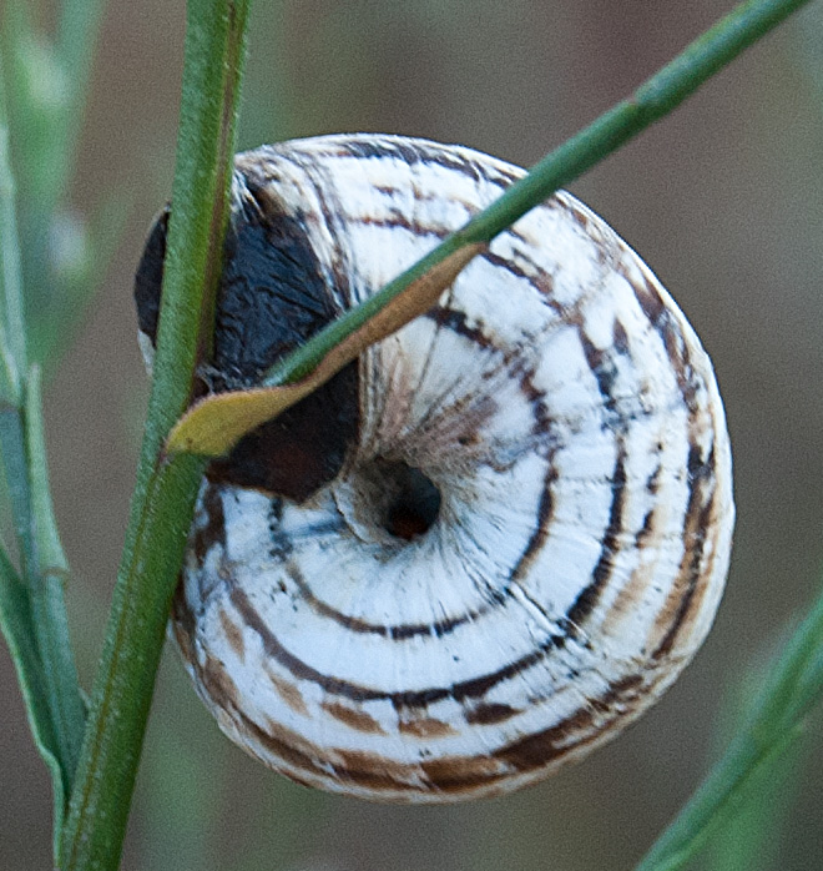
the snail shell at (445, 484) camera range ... 4 cm.
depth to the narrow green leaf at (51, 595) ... 4 cm.
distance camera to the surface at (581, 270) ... 4 cm.
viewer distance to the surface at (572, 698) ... 4 cm.
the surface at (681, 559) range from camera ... 4 cm.
